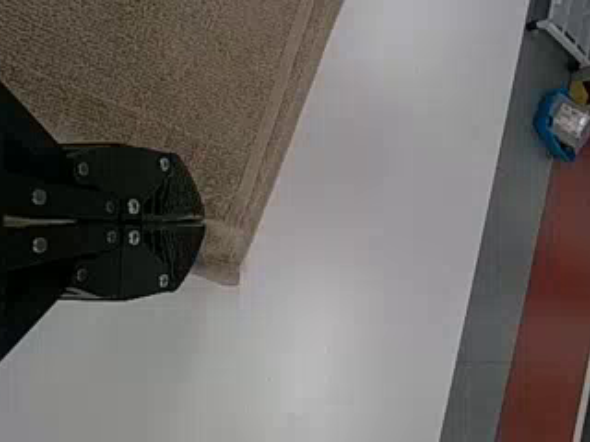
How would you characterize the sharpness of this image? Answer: Somewhat soft and low in detail.
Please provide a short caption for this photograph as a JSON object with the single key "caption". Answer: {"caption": "A black gripper at the corner of a brown cloth on a white surface"}
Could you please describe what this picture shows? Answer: A black gripper is positioned over the corner of a brown textured cloth lying on a white surface, with a grey and reddish floor visible to the right.
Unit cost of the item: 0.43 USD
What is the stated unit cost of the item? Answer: 0.43 USD
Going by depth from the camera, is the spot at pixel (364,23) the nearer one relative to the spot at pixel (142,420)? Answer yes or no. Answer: No.
